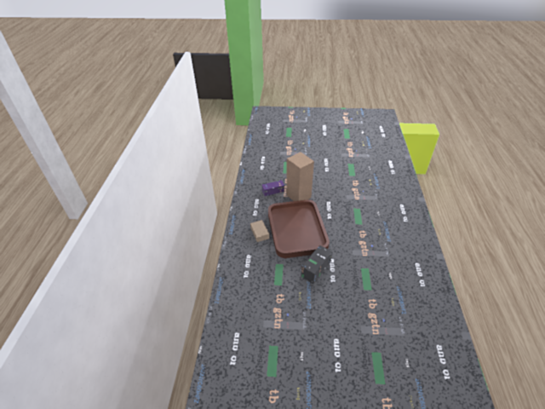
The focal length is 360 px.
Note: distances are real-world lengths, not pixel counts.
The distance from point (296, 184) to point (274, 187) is 106 mm.
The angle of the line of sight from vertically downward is 46 deg.
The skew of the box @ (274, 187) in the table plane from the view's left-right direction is 19 deg.
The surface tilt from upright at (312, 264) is 90 deg.
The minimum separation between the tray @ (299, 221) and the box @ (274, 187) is 72 mm.
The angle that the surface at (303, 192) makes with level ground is 90 deg.
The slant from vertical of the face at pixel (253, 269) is 90 deg.
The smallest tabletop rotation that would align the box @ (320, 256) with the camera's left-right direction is 53 deg.
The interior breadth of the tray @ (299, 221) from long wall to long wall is 149 mm.
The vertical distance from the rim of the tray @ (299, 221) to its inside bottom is 17 mm.
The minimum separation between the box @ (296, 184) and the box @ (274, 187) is 18 mm.
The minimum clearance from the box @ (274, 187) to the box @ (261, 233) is 139 mm.
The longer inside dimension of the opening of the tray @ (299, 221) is 201 mm.
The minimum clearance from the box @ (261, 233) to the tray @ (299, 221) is 12 mm.
